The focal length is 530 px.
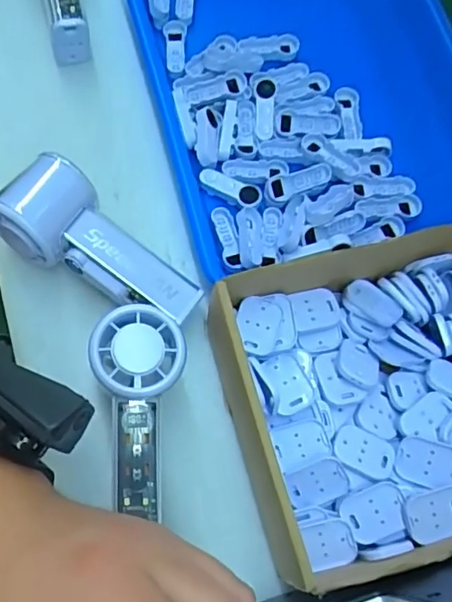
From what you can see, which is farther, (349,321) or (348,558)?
(349,321)

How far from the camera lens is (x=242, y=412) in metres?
0.362

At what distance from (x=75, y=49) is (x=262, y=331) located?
28.1cm

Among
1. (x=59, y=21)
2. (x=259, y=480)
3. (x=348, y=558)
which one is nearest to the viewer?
(x=348, y=558)

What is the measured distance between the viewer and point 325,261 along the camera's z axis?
13.91 inches

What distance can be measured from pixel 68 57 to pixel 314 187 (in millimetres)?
228

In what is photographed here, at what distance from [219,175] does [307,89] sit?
4.52 inches

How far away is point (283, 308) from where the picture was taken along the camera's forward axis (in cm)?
36.4

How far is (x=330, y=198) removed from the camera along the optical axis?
1.387 ft

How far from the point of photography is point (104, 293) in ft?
1.199

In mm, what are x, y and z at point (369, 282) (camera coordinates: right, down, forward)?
(99, -10, 392)

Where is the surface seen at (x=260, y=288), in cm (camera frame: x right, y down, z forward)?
(2.2, -0.6, 35.8)

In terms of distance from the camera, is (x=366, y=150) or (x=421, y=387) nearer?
(x=421, y=387)

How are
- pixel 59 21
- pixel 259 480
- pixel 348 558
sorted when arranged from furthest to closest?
pixel 59 21 → pixel 259 480 → pixel 348 558

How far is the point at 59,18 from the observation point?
428 millimetres

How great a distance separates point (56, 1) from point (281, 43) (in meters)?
0.184

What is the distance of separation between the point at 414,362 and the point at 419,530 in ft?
0.373

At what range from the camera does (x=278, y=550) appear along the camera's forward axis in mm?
335

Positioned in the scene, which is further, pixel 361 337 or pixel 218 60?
pixel 218 60

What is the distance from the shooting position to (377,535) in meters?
0.319

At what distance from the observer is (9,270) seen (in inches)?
14.92

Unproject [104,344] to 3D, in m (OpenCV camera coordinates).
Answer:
(-0.074, 0.027, 0.314)

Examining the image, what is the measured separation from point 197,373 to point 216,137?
183mm
